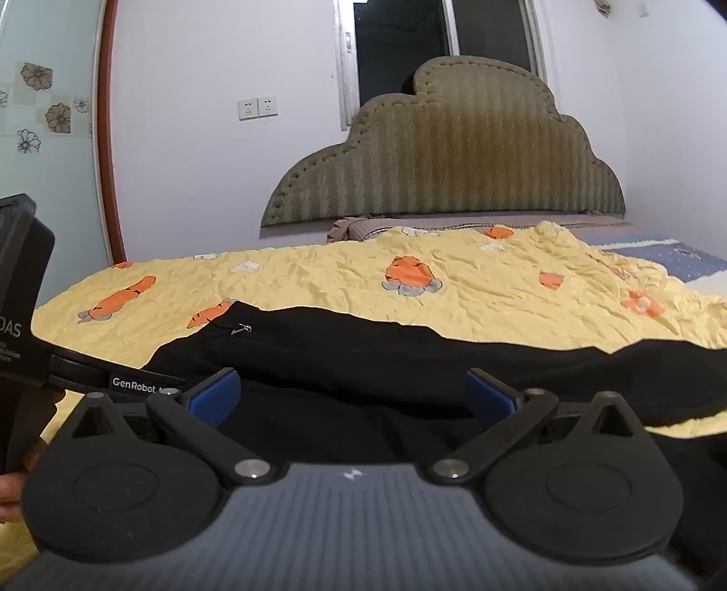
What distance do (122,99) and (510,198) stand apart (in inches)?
78.85

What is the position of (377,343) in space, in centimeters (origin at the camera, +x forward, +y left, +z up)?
(37.3, -2.3, -5.7)

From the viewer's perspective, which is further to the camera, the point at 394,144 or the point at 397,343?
the point at 394,144

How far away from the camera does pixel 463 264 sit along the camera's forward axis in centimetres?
63.4

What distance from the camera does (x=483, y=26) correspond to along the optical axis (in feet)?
4.142

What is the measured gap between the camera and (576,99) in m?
1.418

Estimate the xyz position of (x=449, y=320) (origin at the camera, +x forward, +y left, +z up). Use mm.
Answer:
(430, -122, -36)

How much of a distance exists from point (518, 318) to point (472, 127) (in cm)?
128.7

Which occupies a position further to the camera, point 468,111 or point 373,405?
point 468,111

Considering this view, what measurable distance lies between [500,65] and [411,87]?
0.498 meters

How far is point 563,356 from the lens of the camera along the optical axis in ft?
1.026

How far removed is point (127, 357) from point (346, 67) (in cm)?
144.8

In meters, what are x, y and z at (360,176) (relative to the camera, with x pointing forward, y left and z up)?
(1.391, -0.014, 0.503)

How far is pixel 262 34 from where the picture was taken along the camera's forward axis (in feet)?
3.766

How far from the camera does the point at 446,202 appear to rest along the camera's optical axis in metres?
1.486

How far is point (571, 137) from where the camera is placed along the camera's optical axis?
1.454 m

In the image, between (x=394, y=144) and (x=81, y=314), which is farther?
(x=394, y=144)

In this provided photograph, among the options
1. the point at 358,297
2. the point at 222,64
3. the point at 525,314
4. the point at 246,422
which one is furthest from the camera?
the point at 222,64

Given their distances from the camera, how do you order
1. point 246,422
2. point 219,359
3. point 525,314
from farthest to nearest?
point 525,314 > point 219,359 > point 246,422

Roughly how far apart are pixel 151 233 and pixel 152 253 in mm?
99

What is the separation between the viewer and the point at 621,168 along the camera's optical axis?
1601 mm

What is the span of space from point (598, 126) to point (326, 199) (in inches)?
68.85

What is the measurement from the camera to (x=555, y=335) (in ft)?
1.196
